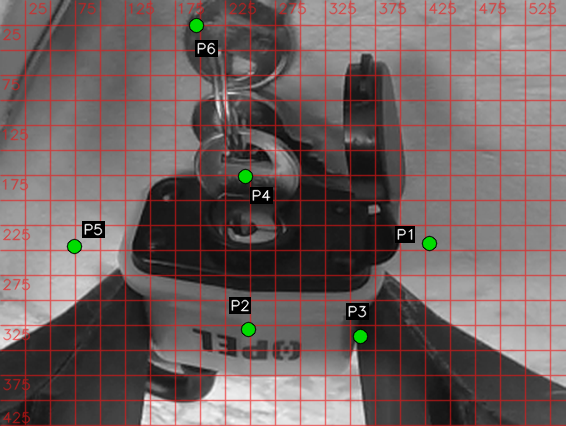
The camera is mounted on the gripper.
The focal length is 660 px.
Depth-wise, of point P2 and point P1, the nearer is point P2.
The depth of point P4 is 12 cm.
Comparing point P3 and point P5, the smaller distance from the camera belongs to point P3.
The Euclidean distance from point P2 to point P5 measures 6 cm.
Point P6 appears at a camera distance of 12 cm.
